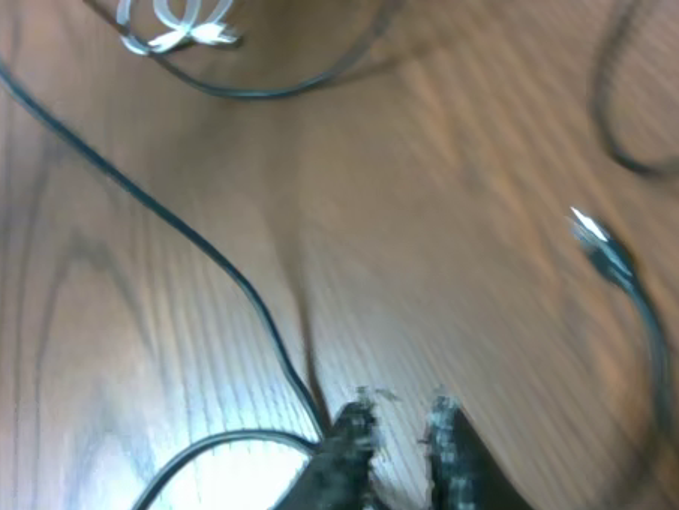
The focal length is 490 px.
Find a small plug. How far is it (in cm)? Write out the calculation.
Position in the image: (609, 254)
Endpoints: (572, 219), (636, 283)
Apparent span = √((636 − 572)² + (283 − 219)²) = 91 px
True span ≈ 3.9 cm
Distance = focal length × true span ÷ apparent span = 490 × 3.9 ÷ 91 = 21.0 cm
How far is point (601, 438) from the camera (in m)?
0.19
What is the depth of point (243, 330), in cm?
24.2
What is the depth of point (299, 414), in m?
0.22
